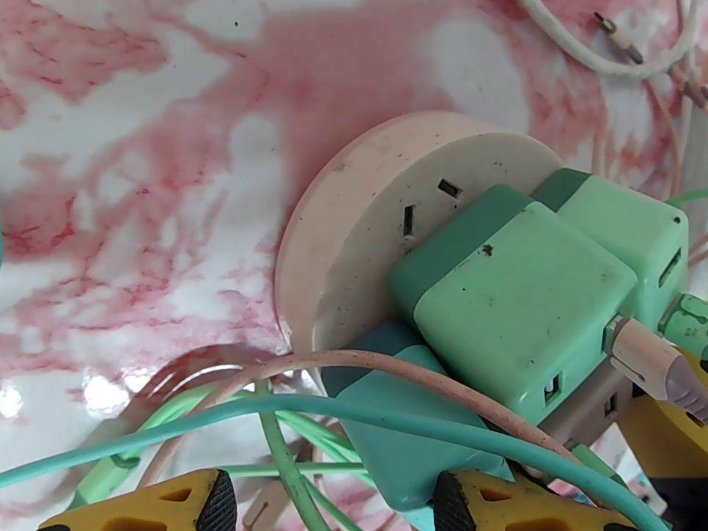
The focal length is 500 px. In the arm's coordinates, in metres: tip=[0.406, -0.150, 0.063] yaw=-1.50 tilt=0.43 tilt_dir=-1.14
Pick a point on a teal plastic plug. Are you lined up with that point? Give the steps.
Teal plastic plug: pixel (511, 295)
Going straight down, the gripper lands at: (226, 340)
Gap right in the picture ≈ 0.046 m
Gap up in the picture ≈ 0.032 m
Picture right, in the arm's axes = (cos(yaw), sin(yaw)) = (cos(-1.50), sin(-1.50)) = (0.071, -0.997)
Picture up, in the arm's axes = (-sin(yaw), cos(yaw)) = (0.997, 0.071)
Move = gap right × picture right + gap up × picture up = 0.046 × (0.071, -0.997) + 0.032 × (0.997, 0.071) = (0.035, -0.044) m
New position = tip + move = (0.406, -0.150) + (0.035, -0.044) = (0.441, -0.194) m
Length of the move = √(0.035² + (-0.044)²) = 0.056 m
Lined up (within 0.02 m)? 0.056 ≥ 0.02, so no
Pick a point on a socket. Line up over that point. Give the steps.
Socket: pixel (407, 175)
Going straight down, the gripper lands at: (226, 340)
Gap right in the picture ≈ 0.039 m
Gap up in the picture ≈ 0.052 m
Picture right, in the arm's axes = (cos(yaw), sin(yaw)) = (cos(-1.50), sin(-1.50)) = (0.071, -0.997)
Picture up, in the arm's axes = (-sin(yaw), cos(yaw)) = (0.997, 0.071)
Move = gap right × picture right + gap up × picture up = 0.039 × (0.071, -0.997) + 0.052 × (0.997, 0.071) = (0.055, -0.035) m
New position = tip + move = (0.406, -0.150) + (0.055, -0.035) = (0.461, -0.185) m
Length of the move = √(0.055² + (-0.035)²) = 0.065 m
Lined up before the move (within 0.02 m)? 0.065 ≥ 0.02, so no
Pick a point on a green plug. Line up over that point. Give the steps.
Green plug: pixel (700, 327)
Going straight down, the gripper lands at: (226, 340)
Gap right in the picture ≈ 0.101 m
Gap up in the picture ≈ 0.022 m
Picture right, in the arm's axes = (cos(yaw), sin(yaw)) = (cos(-1.50), sin(-1.50)) = (0.071, -0.997)
Picture up, in the arm's axes = (-sin(yaw), cos(yaw)) = (0.997, 0.071)
Move = gap right × picture right + gap up × picture up = 0.101 × (0.071, -0.997) + 0.022 × (0.997, 0.071) = (0.029, -0.099) m
New position = tip + move = (0.406, -0.150) + (0.029, -0.099) = (0.435, -0.249) m
Length of the move = √(0.029² + (-0.099)²) = 0.103 m
Lined up before the move (within 0.02 m)? 0.103 ≥ 0.02, so no
